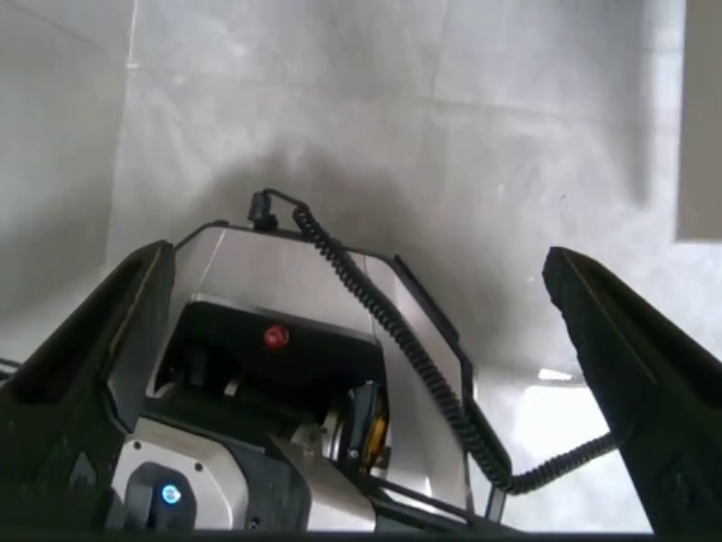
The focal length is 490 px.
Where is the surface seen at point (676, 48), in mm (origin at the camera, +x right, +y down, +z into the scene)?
(418, -296, 677)

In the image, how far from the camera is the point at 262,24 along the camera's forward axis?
0.821m

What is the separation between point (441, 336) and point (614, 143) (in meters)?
0.397

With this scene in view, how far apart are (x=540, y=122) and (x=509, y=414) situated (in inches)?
17.50

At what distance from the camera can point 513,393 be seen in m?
0.779

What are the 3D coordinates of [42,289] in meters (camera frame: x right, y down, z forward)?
(-0.535, 0.032, 0.788)

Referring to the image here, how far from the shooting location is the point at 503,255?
0.752 metres

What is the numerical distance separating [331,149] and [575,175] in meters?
0.370

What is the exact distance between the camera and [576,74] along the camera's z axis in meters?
0.709

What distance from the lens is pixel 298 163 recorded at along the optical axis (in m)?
0.827

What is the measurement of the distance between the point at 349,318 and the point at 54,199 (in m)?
0.566

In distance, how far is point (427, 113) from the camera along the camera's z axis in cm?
76.7

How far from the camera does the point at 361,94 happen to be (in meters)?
0.792

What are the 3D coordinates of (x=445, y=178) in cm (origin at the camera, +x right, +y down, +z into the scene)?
(12.9, -14.2, 76.4)

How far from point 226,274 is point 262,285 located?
4.6 cm

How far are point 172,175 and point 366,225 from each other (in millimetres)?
383

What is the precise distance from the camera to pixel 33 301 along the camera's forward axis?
777mm

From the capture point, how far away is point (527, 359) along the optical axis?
76.7 cm
